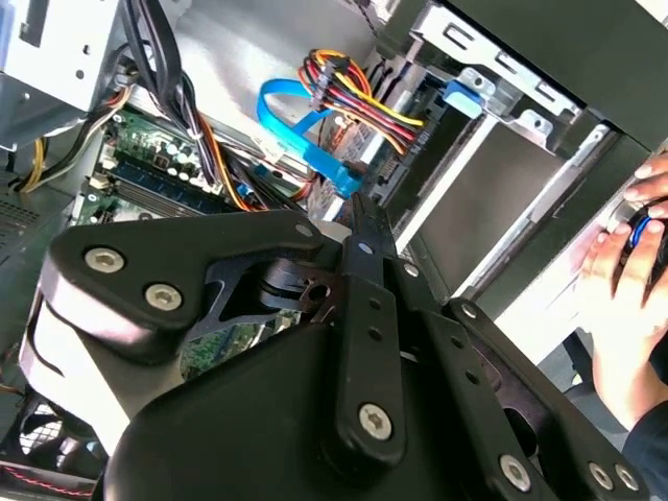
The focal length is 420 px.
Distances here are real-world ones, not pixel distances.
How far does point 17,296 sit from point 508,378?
0.355 m

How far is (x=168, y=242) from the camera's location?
0.087 meters

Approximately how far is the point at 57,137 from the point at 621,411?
70.5 cm

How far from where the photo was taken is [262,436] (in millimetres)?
63

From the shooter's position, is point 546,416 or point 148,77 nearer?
point 546,416

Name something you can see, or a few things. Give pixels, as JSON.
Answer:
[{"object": "blue data cable", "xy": [285, 133]}]

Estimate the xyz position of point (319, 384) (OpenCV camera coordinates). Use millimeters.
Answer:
(-2, 26, 77)

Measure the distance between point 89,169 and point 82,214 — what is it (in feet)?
0.128

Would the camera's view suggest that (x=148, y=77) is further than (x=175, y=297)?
Yes

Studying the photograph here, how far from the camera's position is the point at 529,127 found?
0.614 feet

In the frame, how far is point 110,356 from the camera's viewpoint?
0.070 metres

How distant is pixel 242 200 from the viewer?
0.307 metres

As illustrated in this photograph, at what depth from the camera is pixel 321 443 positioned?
2.56 inches

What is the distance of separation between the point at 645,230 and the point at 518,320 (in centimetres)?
15.5

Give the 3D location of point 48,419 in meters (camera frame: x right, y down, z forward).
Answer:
(-0.227, 0.138, 0.327)

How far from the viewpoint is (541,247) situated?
0.201 m

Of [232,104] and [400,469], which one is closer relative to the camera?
[400,469]

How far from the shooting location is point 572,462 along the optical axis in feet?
0.270
